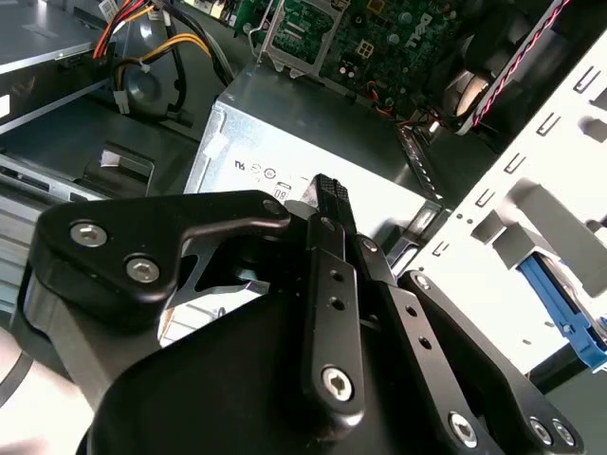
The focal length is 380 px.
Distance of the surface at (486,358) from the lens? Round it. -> 9 centimeters
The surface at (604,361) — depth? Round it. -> 28 centimeters
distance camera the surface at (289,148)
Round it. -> 20 centimeters
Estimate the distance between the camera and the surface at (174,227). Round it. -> 9 centimeters
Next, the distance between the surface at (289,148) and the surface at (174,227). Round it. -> 12 centimeters
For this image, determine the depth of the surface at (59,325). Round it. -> 7 centimeters
